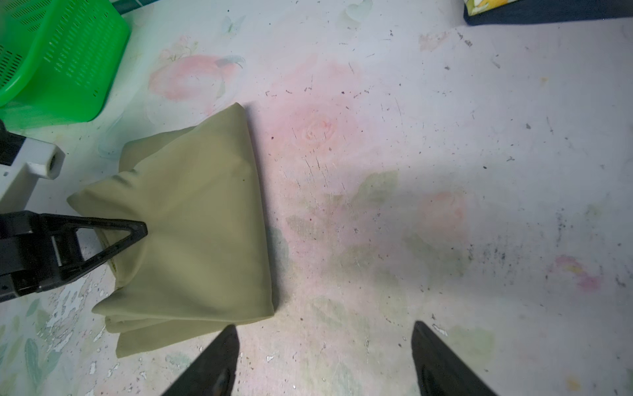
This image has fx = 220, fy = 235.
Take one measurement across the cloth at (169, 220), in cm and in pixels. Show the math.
Real size ≈ 26.4 cm
Opposite edges: (151, 136), (196, 336)
Apparent size = √((196 − 151)² + (336 − 136)²) = 205 px
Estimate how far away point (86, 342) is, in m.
0.272
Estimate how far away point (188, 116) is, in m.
0.323
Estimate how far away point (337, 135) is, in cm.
24.8
